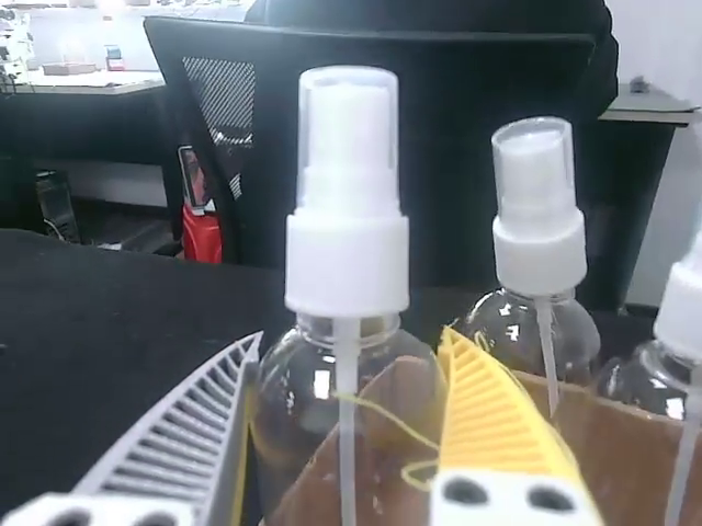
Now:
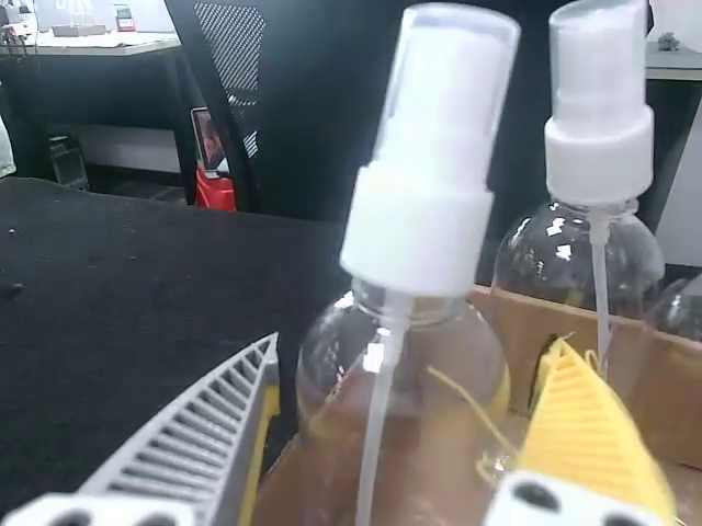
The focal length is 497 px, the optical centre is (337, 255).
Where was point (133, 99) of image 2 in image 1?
[121, 136]
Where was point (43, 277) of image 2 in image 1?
[25, 335]
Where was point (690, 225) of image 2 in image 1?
[667, 259]
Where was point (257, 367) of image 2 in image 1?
on the gripper
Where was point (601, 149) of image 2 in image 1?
[540, 250]
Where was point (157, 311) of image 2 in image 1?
[137, 370]
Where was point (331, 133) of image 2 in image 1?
hidden
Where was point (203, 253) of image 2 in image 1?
[185, 308]
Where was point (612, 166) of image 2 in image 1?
[551, 264]
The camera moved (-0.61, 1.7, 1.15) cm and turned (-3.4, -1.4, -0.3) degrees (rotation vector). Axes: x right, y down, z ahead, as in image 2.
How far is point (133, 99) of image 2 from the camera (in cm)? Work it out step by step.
Same point in image 1: (121, 136)
Lens distortion: small
Corrected for the turn = (121, 136) rotated by (3.4, 1.4, 0.3) degrees = (133, 105)
Parallax in y = 105 - 99 = 6 px, too small to triangulate
Estimated depth: about 171.7 cm
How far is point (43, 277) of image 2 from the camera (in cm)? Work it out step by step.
Same point in image 1: (25, 335)
Lens distortion: small
Corrected for the turn = (25, 335) rotated by (3.4, 1.4, 0.3) degrees = (44, 302)
Parallax in y = 302 - 277 = 25 px
Pixels from centre = 302 - 255 = 47 px
Depth = (focal length * move down - pixels from centre * move ahead) / parallax = (497 * 1.7 - 47 * 1.15) / 25 = (844.9 - 54.05) / 25 = 790.85 / 25 = 31.6 cm
